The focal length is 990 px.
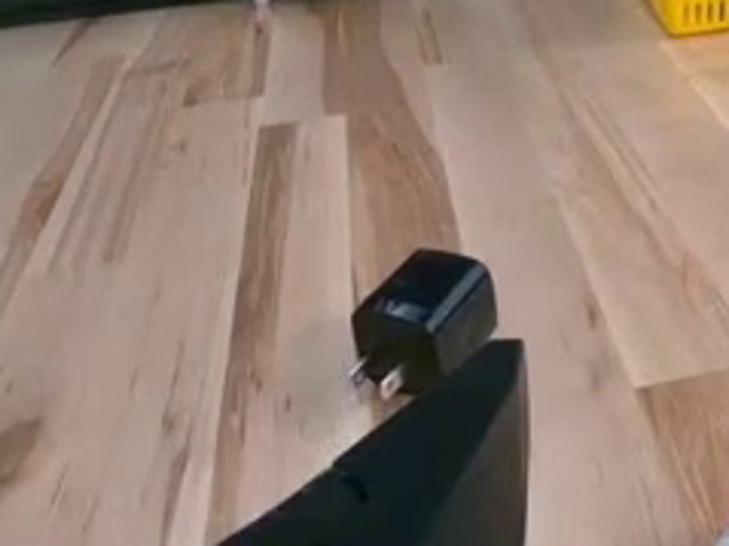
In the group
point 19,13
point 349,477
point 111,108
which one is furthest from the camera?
point 19,13

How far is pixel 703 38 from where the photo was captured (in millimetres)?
562

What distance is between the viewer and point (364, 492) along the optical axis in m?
0.073

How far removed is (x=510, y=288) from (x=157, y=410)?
5.15 inches

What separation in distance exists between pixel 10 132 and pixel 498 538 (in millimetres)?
561

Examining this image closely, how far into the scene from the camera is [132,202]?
0.499m

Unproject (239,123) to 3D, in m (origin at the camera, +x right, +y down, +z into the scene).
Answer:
(-0.065, -0.082, 0.562)

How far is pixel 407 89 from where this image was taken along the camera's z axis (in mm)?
564

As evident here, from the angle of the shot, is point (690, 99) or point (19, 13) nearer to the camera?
point (690, 99)

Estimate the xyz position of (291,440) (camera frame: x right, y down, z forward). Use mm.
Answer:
(-21, 53, 331)

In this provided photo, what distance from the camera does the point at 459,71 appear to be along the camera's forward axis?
1.884 ft

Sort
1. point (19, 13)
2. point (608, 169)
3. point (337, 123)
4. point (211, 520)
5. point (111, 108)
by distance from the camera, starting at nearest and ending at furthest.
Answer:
point (211, 520) → point (608, 169) → point (337, 123) → point (111, 108) → point (19, 13)

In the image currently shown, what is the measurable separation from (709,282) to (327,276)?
152 millimetres

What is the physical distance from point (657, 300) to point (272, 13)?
45.0 cm

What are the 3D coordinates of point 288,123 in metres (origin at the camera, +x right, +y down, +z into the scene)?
(-0.038, -0.081, 0.547)

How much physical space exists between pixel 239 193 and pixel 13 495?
0.188 m

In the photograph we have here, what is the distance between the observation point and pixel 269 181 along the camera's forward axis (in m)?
0.493

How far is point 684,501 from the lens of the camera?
0.272 metres

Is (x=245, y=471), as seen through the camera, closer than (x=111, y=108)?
Yes

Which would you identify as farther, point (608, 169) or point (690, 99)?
point (690, 99)

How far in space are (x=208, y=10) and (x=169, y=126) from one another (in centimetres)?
20.6

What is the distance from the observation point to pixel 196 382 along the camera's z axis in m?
0.367

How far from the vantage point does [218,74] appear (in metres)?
0.627
